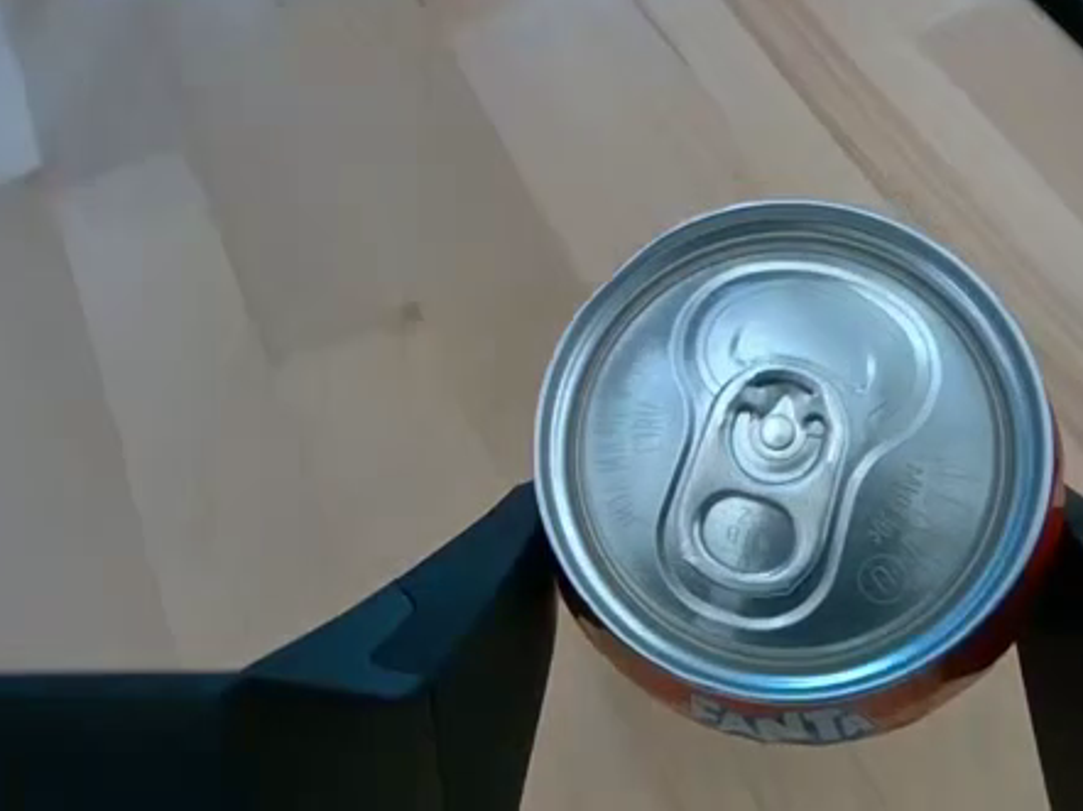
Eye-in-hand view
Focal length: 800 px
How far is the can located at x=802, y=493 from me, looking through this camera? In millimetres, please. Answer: 82 millimetres
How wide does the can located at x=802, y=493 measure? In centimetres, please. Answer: 5 centimetres
